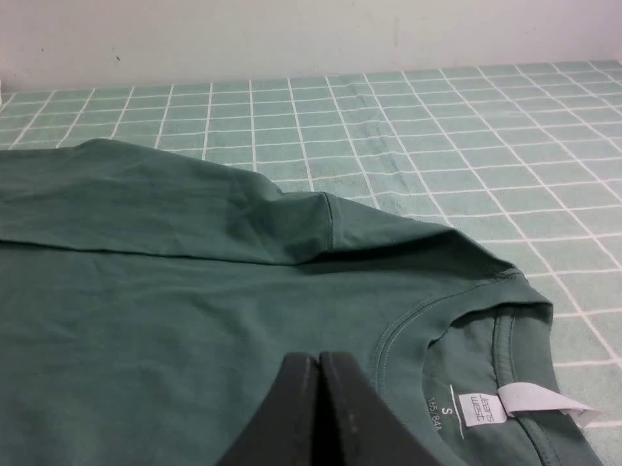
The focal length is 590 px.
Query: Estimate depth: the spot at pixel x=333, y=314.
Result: 37.1 cm
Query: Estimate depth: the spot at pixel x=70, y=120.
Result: 66.5 cm
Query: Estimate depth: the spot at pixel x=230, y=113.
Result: 67.3 cm
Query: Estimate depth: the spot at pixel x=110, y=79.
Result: 76.0 cm
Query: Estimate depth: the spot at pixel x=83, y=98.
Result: 72.4 cm
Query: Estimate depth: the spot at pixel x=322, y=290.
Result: 39.1 cm
